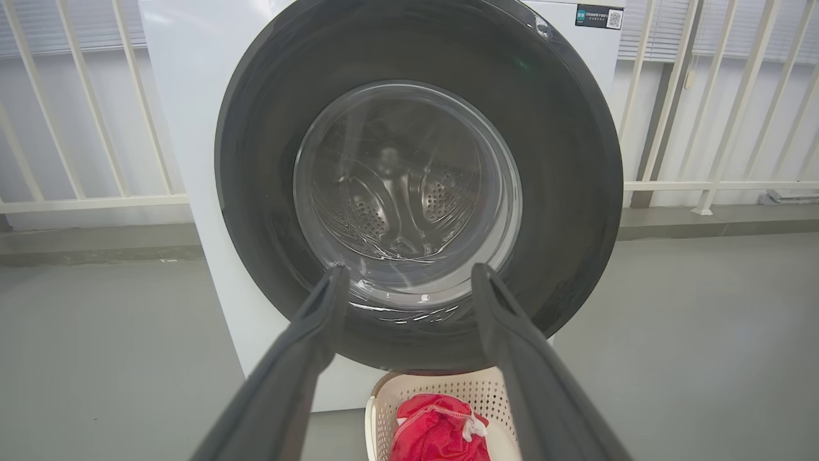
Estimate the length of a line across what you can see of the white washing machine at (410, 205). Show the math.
Physical size ≈ 53.4 cm
Endpoints: (190, 205), (620, 205)
Apparent size = 620 − 190 = 430 px
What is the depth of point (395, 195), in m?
0.481
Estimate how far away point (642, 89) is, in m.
1.350
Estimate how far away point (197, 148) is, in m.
0.406
